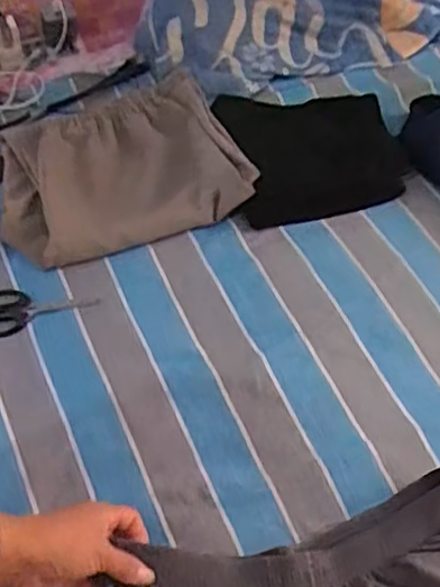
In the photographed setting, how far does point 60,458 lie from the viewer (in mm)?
721

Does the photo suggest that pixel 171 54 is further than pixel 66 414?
Yes

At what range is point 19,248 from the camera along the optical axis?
34.67 inches

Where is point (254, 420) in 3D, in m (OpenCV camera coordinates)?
(0.035, 0.130, 0.736)

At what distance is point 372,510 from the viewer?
2.216 ft

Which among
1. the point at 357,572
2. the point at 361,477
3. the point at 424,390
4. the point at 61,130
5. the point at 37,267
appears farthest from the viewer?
the point at 61,130

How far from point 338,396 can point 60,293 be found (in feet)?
1.098

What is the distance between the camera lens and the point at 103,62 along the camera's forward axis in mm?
1124

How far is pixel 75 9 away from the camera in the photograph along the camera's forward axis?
1.240 m

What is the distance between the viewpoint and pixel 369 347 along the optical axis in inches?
31.71

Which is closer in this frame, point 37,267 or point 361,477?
point 361,477

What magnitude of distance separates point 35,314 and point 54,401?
107 millimetres

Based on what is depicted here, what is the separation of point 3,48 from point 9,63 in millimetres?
19

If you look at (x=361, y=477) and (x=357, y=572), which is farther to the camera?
(x=361, y=477)

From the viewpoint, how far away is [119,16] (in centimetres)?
124.7

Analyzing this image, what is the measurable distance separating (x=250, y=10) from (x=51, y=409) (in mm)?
652

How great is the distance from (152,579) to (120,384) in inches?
9.35

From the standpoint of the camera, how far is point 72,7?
1227 millimetres

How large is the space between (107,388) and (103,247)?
0.185 m

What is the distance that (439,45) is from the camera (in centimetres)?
117.0

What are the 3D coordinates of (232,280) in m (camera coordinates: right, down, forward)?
(0.015, -0.012, 0.835)

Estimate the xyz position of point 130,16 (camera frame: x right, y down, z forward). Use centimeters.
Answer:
(-13.7, -42.9, 124.7)

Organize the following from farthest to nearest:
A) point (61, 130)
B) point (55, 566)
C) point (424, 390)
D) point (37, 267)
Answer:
point (61, 130) → point (37, 267) → point (424, 390) → point (55, 566)
